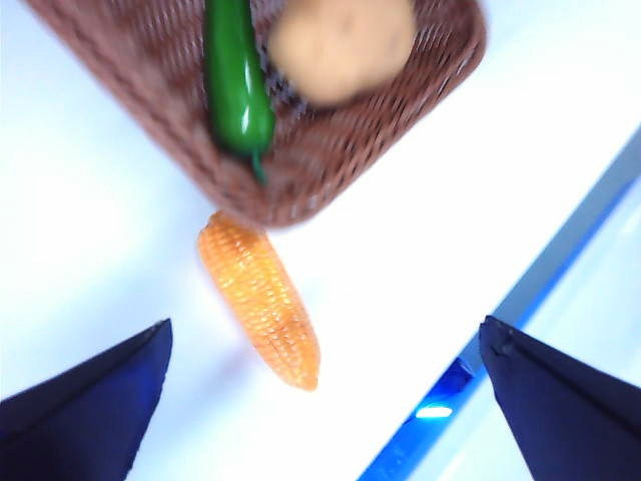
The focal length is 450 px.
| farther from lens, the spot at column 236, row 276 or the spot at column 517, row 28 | the spot at column 517, row 28 |
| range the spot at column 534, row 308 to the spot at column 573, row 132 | 17.3 cm |
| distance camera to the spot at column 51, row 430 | 5.6 cm |
